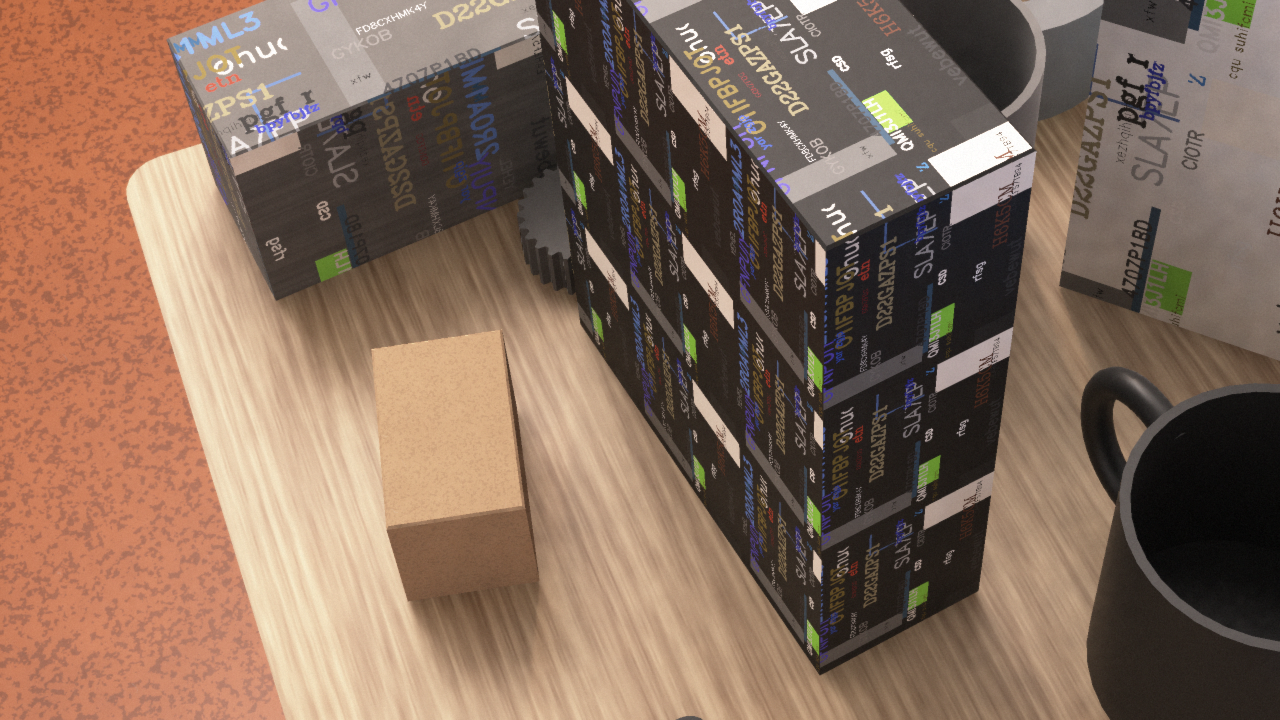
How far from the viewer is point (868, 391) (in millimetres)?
550

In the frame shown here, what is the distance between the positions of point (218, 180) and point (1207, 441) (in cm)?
36.3

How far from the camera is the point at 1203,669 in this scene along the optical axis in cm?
58.5

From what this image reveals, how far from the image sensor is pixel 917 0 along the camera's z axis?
2.346ft

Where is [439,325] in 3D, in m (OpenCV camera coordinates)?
(-0.070, -0.012, 0.752)

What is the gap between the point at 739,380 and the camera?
0.602 meters

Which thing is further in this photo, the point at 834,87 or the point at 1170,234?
the point at 1170,234

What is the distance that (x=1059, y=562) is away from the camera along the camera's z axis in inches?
26.83

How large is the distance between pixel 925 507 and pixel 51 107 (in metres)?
1.337

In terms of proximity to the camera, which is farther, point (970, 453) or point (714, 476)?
point (714, 476)

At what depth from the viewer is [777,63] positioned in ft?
1.735

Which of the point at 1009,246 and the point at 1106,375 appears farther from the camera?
the point at 1106,375

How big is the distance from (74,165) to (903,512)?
1.281 meters

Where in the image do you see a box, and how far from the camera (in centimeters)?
(365, 123), 71.8 centimeters

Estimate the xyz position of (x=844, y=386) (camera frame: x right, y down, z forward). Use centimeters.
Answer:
(5.2, 0.7, 54.3)

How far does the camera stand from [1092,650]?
650 mm

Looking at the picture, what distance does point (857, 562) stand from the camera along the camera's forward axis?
61.9 centimetres

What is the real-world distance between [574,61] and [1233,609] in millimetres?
264
